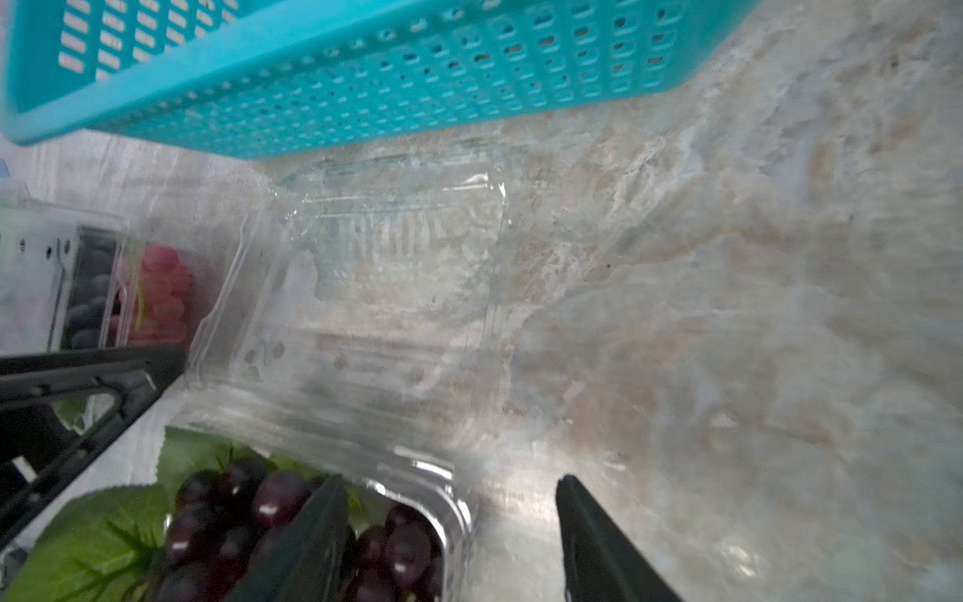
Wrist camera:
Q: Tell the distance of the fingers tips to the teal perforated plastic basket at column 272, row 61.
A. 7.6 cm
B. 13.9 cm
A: B. 13.9 cm
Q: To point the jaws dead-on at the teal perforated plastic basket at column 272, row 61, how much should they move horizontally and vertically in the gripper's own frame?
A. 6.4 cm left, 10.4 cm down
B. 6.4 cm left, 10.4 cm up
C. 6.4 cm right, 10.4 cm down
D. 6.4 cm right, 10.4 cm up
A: B. 6.4 cm left, 10.4 cm up
